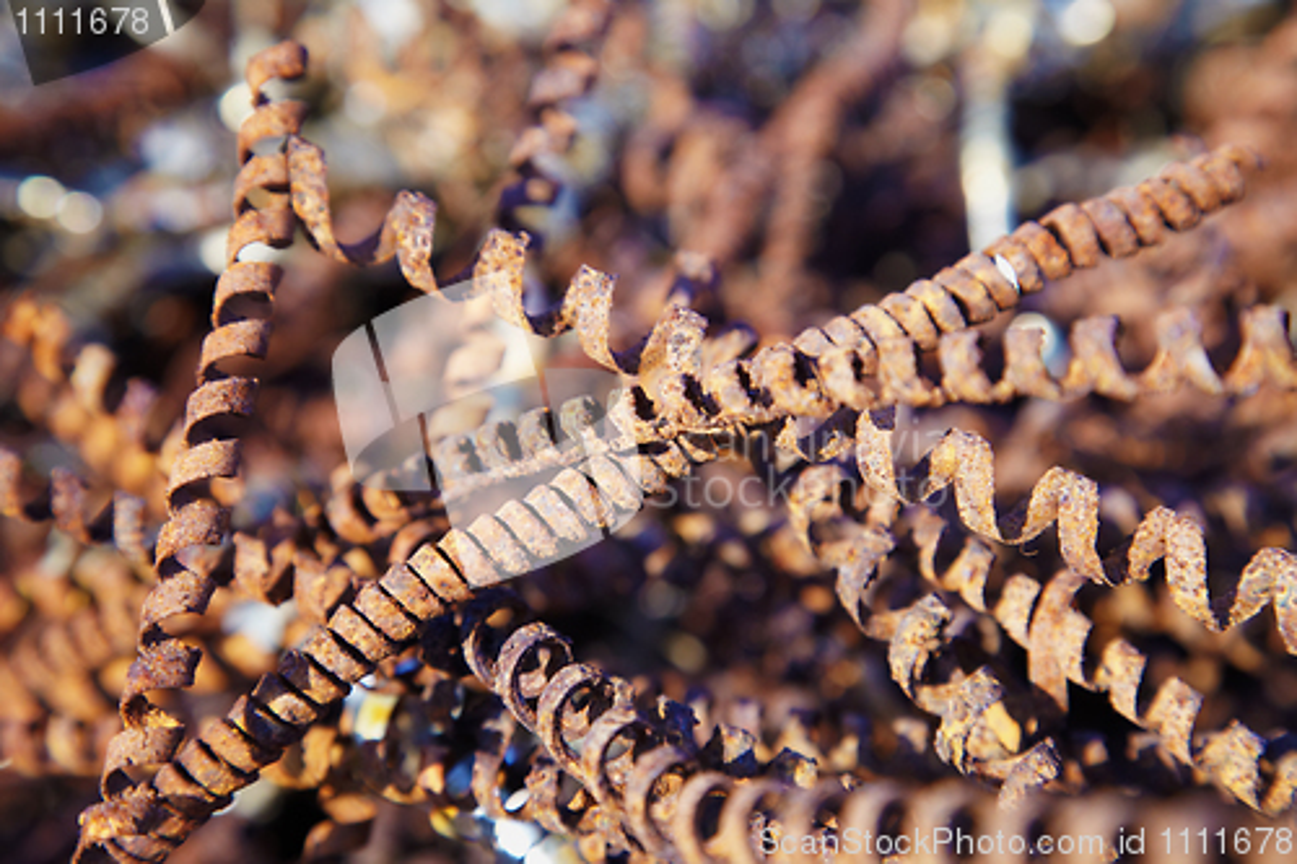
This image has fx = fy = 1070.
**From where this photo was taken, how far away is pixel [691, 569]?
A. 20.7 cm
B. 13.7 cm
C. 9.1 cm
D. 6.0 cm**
B.

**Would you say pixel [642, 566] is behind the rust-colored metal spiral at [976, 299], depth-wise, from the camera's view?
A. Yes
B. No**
A.

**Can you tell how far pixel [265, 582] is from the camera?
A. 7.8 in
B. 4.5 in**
B.

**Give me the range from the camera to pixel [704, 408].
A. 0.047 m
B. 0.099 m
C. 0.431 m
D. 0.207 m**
B.

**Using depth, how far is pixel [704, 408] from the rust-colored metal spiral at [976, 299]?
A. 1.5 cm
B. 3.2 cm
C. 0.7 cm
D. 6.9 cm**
B.

